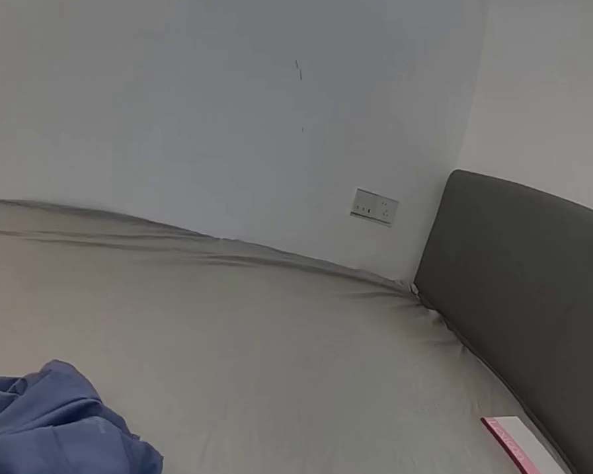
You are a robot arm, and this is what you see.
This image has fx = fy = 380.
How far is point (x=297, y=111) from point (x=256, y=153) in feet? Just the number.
0.7
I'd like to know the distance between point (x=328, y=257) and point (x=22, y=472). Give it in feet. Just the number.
4.3
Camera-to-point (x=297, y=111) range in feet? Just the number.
4.3
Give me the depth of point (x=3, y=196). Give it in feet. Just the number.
3.7
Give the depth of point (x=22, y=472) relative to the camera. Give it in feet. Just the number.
0.7
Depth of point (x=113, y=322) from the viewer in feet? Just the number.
2.0
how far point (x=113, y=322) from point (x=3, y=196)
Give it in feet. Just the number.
3.3
